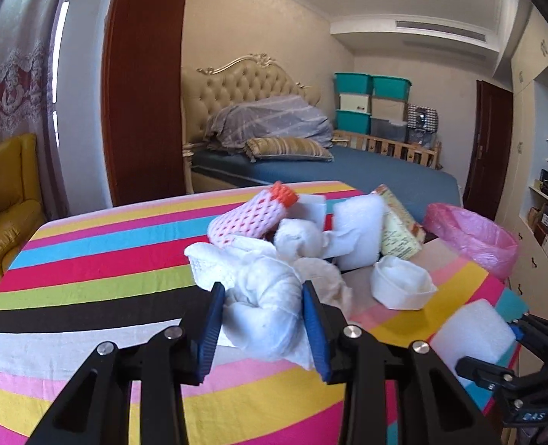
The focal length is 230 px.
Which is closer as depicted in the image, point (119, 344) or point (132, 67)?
point (119, 344)

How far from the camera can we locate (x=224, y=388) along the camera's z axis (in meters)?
0.146

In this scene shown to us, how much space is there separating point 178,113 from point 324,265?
740mm

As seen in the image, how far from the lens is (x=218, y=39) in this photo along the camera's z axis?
5.735 feet

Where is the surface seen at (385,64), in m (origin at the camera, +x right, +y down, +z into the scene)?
(2.058, -2.909, 3.227)

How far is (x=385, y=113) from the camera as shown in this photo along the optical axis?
2.879 meters

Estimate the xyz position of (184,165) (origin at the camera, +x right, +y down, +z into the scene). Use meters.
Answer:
(-0.319, -0.208, 0.783)

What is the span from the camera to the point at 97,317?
0.613ft

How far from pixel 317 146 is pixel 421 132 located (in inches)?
85.63

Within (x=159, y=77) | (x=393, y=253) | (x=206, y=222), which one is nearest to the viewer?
(x=393, y=253)

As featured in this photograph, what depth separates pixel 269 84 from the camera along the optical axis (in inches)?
88.89

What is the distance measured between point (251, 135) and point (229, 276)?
1.759 metres

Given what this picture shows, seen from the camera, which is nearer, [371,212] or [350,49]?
[371,212]

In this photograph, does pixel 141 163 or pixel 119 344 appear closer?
pixel 119 344

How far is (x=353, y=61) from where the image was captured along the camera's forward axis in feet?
11.749

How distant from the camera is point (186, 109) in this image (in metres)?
1.745

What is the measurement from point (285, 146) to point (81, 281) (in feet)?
4.599

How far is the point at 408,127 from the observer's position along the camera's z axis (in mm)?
2736

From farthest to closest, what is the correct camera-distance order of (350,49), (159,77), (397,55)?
(350,49) > (397,55) > (159,77)

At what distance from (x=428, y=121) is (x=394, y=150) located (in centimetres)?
69.5

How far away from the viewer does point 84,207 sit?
1.132 m

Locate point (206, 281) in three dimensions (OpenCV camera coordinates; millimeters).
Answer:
(-42, 37, 141)

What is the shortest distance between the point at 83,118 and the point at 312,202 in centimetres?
139.9
